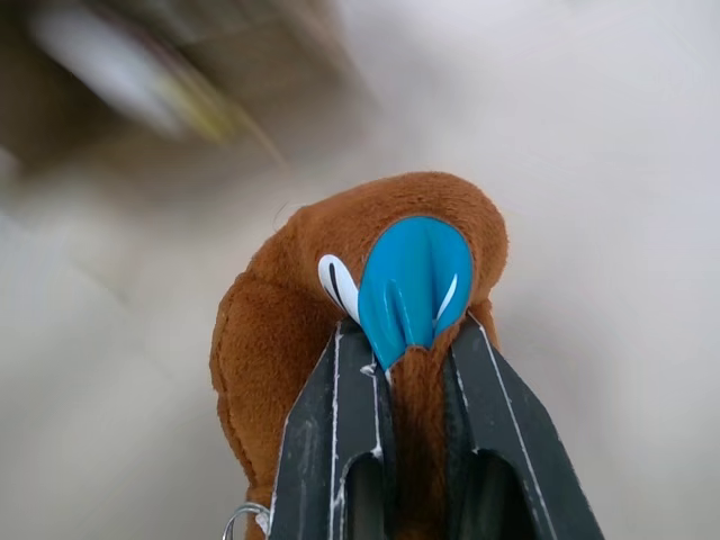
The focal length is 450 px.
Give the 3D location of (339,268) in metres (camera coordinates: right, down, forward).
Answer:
(-0.003, 0.000, 0.084)

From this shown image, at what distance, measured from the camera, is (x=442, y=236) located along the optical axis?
80mm

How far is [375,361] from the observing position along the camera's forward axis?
7.2 centimetres

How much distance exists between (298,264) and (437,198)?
0.122 feet

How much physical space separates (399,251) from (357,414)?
0.029m

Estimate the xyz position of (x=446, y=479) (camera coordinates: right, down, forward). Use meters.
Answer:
(0.014, 0.031, 0.065)

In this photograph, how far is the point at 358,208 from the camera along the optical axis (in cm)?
8.9

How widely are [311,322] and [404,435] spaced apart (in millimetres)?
46

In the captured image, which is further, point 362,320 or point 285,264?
point 285,264

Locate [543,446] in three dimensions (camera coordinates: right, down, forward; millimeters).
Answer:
(26, 24, 61)

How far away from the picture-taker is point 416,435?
67 mm

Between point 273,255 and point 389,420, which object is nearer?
point 389,420

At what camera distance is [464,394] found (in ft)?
0.213

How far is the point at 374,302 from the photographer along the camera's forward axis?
0.248 feet

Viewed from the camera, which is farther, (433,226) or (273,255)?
(273,255)

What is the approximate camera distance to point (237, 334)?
108 mm

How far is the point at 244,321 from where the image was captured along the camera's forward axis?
109mm

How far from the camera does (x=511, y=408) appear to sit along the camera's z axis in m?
0.064

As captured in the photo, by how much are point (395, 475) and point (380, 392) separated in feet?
0.040
